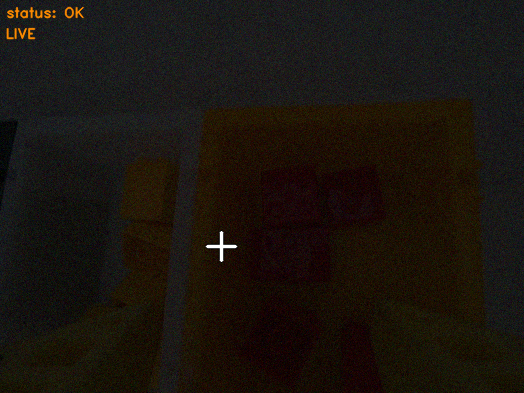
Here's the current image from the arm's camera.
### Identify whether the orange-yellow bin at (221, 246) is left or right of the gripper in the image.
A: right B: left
B

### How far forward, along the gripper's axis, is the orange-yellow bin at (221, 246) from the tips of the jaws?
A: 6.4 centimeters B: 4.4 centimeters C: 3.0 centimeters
A

